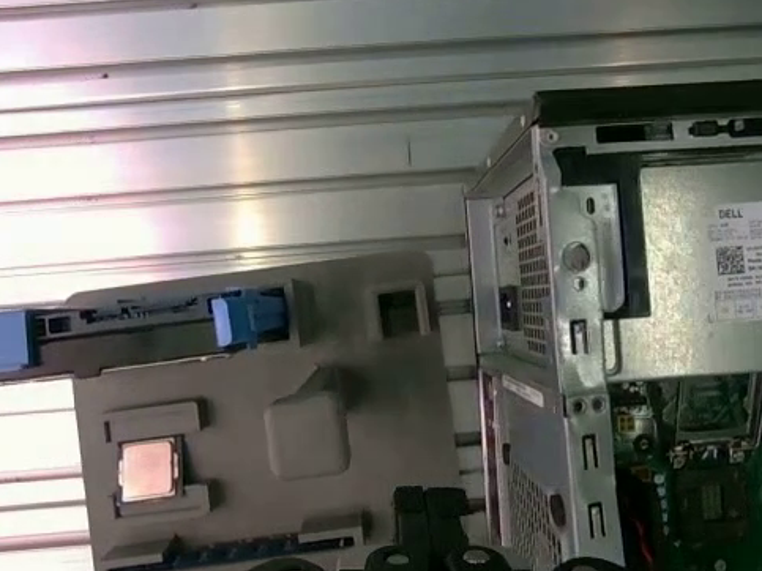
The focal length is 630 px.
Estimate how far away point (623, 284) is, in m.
0.21
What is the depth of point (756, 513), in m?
0.36
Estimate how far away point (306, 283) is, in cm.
37.2
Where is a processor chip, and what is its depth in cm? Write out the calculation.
Position in the image: (149, 464)
Edge pixels: (119, 473), (178, 466)
Span in pixels = sqrt((178 - 119)^2 + (473 - 466)^2) = 59 px
Physical span: about 3.4 cm
Distance = focal length * physical span / span in pixels = 630 * 3.4 / 59 = 36.3 cm
